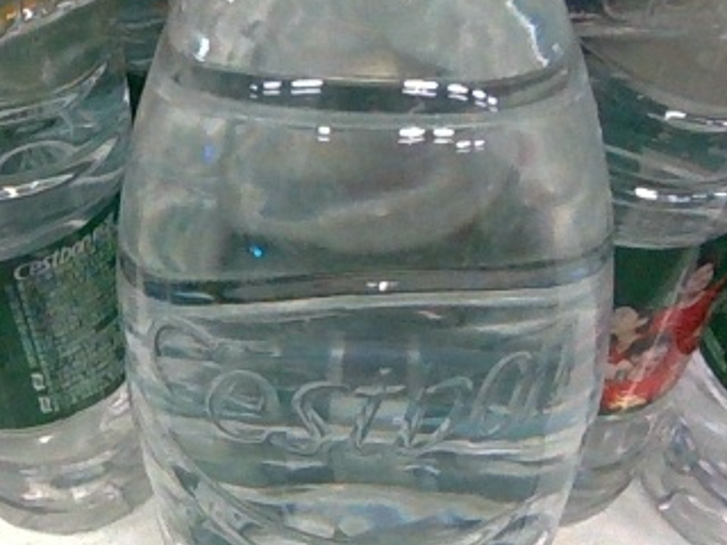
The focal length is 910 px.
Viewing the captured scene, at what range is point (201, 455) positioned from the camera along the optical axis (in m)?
0.101

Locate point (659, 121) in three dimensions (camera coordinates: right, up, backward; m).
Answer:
(0.052, 0.027, -0.166)

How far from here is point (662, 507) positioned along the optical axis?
0.891ft

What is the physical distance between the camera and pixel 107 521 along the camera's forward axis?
0.838 feet

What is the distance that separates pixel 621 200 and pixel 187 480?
0.347ft

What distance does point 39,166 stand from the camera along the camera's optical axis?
0.543ft

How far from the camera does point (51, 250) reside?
17.7 centimetres

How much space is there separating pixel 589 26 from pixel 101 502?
0.576ft

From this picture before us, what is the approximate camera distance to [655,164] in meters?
0.172

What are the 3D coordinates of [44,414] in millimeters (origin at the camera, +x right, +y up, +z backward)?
(-74, -33, -207)

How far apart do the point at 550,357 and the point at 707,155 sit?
3.70 inches

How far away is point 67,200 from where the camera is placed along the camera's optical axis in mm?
174

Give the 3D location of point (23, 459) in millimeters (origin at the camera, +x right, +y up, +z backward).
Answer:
(-85, -47, -222)

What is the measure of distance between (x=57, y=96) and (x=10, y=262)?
0.117 ft

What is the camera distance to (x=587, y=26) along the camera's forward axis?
0.161 m

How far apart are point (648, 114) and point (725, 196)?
26mm

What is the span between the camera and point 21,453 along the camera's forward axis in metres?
0.218
